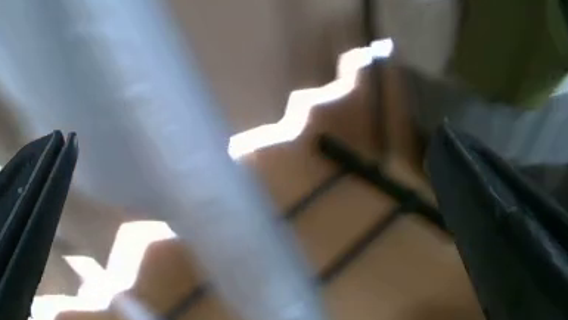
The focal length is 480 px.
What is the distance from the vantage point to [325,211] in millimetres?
1068

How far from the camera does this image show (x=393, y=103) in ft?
3.976

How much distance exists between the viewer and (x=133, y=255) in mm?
1056

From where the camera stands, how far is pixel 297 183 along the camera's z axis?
112.2 cm

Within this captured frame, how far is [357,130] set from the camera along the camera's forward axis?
1.199 m

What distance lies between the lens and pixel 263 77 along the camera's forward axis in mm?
1003

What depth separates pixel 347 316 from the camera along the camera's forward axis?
929 millimetres

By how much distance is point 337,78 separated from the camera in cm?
117.1

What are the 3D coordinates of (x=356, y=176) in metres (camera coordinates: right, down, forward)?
(0.153, 0.036, 1.097)

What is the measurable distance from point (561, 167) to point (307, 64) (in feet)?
1.669

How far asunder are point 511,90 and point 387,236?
1.381 feet

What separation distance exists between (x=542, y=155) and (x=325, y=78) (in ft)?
1.557

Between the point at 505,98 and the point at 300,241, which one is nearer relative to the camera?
the point at 505,98

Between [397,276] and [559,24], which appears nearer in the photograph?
[559,24]

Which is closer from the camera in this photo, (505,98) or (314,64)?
(505,98)

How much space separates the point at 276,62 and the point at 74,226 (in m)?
0.529

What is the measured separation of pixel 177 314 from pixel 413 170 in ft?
1.938

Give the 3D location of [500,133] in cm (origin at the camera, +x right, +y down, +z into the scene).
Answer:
(33.1, -4.1, 80.0)

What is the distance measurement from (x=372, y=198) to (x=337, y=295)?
0.234 meters

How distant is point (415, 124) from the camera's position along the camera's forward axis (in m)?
0.958

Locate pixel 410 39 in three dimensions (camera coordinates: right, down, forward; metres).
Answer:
(0.198, -0.194, 0.808)
